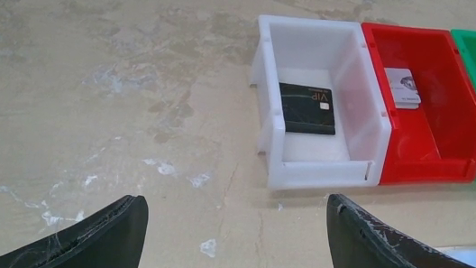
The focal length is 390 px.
in camera coordinates (x right, y up, z backward), what is the position of the black card? use inches. Answer: 2.4, 1.8, -18.3
